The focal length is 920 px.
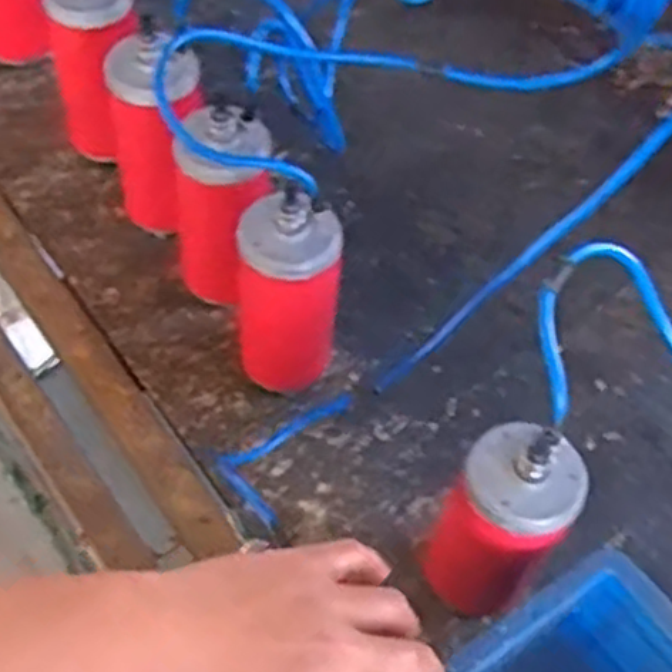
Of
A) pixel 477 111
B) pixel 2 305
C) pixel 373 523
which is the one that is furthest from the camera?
pixel 2 305

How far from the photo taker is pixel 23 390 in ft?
2.510

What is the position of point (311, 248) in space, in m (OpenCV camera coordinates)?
(-0.018, -0.061, 0.666)

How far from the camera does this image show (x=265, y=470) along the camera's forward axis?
2.426 ft

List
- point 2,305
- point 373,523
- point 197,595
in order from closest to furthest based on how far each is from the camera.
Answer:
point 197,595, point 373,523, point 2,305

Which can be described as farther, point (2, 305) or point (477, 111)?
point (2, 305)

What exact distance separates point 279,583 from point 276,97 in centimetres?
60.6

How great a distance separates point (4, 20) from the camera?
0.997 metres

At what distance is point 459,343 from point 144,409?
280 millimetres

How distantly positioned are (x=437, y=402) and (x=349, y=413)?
0.078m

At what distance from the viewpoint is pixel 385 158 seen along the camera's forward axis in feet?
3.124

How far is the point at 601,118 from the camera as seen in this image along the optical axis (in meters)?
1.005

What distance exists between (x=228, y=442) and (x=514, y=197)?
0.406m

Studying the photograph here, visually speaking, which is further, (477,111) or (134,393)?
(477,111)

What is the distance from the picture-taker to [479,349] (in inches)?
32.29

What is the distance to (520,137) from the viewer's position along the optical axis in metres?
1.002

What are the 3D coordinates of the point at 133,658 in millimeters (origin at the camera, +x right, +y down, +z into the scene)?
(-88, 141, 387)

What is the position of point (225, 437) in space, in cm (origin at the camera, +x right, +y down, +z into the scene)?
(-9.2, 8.6, 76.2)

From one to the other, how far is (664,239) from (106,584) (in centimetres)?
70.7

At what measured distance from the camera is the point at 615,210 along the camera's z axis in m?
0.939

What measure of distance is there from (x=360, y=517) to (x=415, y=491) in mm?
50

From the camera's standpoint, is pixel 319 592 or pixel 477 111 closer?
pixel 319 592

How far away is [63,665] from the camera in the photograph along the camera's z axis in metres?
0.372
